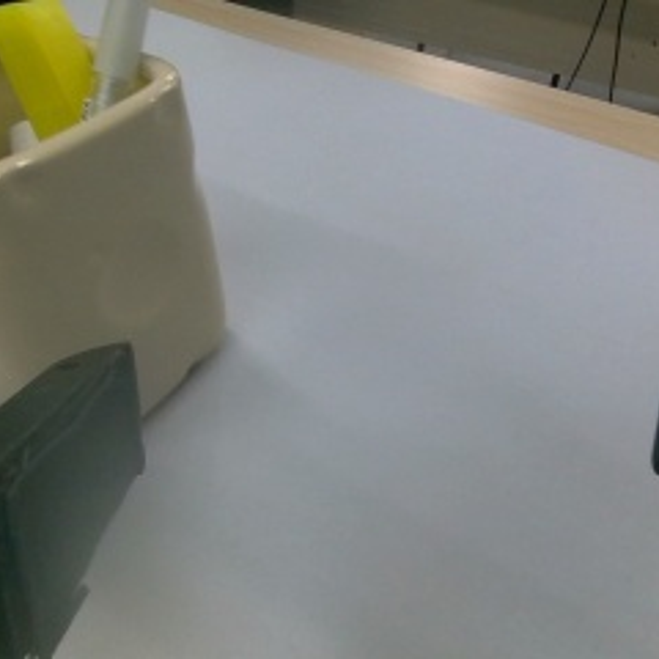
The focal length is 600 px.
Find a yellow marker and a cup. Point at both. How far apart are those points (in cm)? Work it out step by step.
Yellow marker: pixel (45, 56), depth ≈ 16.9 cm
Cup: pixel (39, 248), depth ≈ 14.2 cm
Gap across the image ≈ 6.0 cm
Depth gap = 16.9 - 14.2 = 2.7 cm
Straight-line distance = √(gap across the image² + depth gap²) = √(6.0² + 2.7²) = 6.6 cm
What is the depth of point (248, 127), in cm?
36.2
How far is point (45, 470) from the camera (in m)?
0.067
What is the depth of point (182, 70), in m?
0.421
